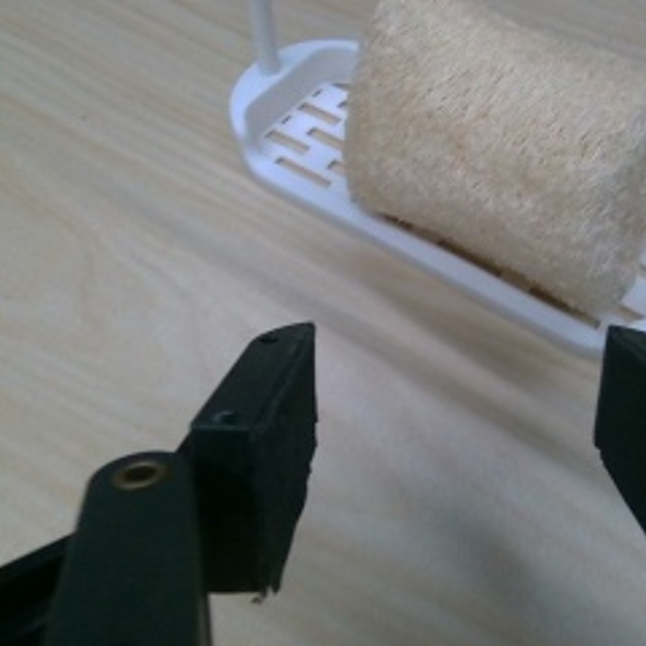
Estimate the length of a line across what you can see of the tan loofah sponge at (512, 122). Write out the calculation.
Actual size ≈ 5.5 cm
Edges: (464, 249), (546, 35)
Size in pixels = √((546 - 464)² + (249 - 35)²) = 229 px
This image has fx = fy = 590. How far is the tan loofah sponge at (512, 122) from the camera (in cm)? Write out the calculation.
Depth = focal length × actual size / size in pixels = 590 × 5.5 / 229 = 14.2 cm
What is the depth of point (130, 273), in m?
0.172
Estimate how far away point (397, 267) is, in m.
0.175
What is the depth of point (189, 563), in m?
0.054
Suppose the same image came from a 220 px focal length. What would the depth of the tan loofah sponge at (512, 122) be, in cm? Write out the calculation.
Depth = focal length × actual size / size in pixels = 220 × 5.5 / 229 = 5.3 cm
